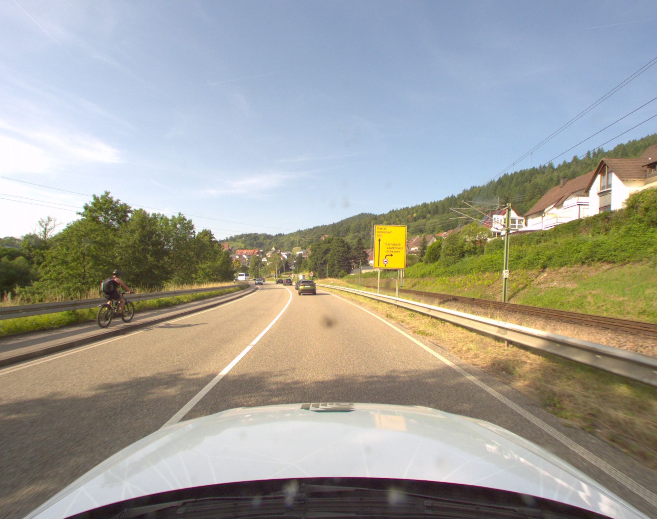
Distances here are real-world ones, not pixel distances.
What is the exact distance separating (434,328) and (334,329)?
2932 millimetres

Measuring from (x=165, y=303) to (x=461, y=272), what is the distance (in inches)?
1637

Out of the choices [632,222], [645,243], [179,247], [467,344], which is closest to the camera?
[467,344]

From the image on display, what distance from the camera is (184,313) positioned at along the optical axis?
48.9ft

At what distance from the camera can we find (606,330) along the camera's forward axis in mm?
8567

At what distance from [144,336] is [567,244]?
32.0m

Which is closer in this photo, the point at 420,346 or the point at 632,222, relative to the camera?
the point at 420,346

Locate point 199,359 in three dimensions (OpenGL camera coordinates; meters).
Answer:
(-2.56, -1.96, -6.30)

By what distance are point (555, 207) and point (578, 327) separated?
167ft

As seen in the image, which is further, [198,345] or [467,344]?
[198,345]

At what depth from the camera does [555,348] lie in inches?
181

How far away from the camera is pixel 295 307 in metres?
17.8

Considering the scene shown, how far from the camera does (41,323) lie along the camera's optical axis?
8726 millimetres

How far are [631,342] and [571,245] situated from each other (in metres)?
24.3

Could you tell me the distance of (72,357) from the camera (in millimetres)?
6698

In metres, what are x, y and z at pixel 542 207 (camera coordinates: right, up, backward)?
(34.03, 8.02, -52.99)

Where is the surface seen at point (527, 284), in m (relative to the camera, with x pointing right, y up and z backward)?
(16.31, -2.09, -26.96)

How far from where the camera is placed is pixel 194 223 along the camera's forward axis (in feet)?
161

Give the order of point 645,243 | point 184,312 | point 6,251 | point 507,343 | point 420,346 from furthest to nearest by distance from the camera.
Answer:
point 6,251, point 645,243, point 184,312, point 420,346, point 507,343

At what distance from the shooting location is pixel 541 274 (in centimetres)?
2726

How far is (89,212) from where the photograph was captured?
38889 millimetres

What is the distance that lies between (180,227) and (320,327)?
42.6 meters

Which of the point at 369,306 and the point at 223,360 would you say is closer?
the point at 223,360
